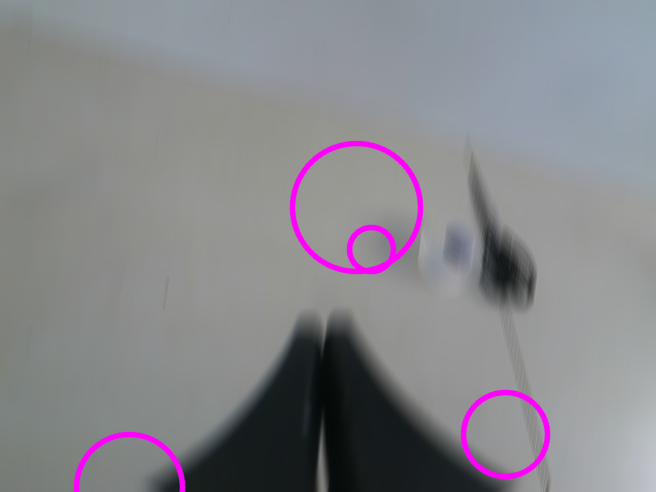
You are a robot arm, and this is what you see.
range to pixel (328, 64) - 63.5 centimetres.
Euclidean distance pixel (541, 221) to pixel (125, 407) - 60.2 centimetres.
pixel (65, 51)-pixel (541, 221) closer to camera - Pixel (65, 51).
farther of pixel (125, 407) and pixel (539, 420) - Pixel (539, 420).
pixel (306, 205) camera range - 59.9 centimetres.
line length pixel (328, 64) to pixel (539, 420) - 48.3 centimetres.
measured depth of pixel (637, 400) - 63.0 centimetres.
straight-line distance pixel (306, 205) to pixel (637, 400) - 47.3 centimetres.
